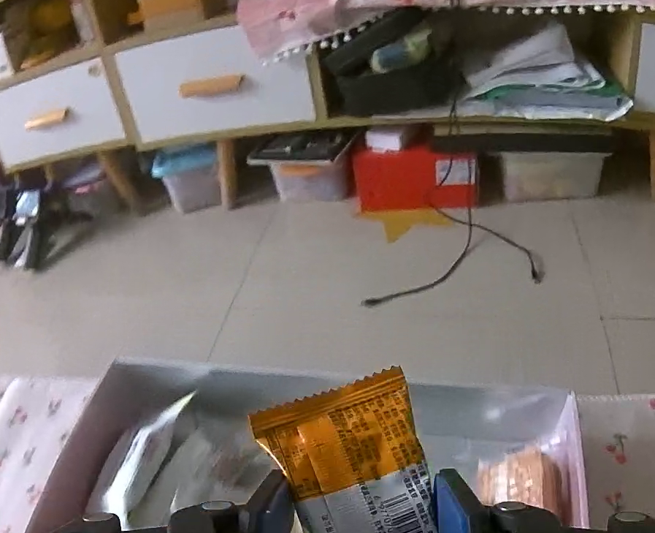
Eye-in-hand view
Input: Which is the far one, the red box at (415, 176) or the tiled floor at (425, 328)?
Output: The red box.
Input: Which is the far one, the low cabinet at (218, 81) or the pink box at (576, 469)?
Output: The low cabinet.
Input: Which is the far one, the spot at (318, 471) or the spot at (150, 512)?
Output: The spot at (150, 512).
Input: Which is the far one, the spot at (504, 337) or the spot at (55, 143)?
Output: The spot at (55, 143).
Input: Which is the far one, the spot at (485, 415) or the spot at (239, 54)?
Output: The spot at (239, 54).
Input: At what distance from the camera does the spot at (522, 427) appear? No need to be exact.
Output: 10 inches.
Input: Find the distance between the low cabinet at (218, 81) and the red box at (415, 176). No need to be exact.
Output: 15 inches.
